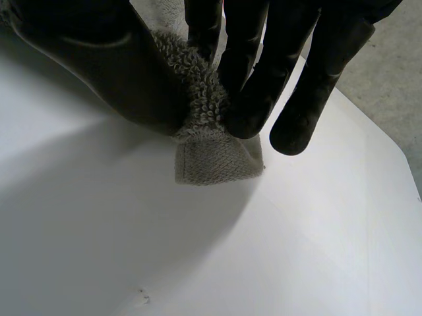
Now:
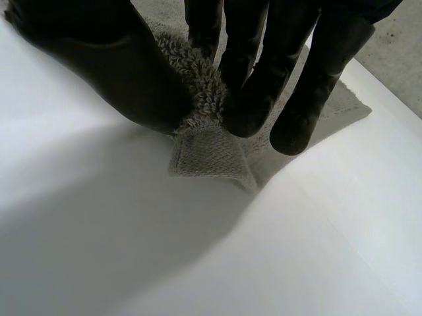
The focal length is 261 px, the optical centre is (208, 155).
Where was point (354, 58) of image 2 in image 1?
hidden
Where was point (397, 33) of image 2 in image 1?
out of view
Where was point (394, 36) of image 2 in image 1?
out of view
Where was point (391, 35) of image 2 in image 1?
out of view
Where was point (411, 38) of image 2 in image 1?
out of view
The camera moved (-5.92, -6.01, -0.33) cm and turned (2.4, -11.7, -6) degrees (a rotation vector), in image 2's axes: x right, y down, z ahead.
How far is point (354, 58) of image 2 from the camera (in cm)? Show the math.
Match in image 1: hidden, so can't triangulate
Depth by eye ≈ 61.1 cm
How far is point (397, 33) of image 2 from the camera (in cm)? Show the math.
Match in image 1: out of view, so can't triangulate
Depth by eye ≈ 55.1 cm
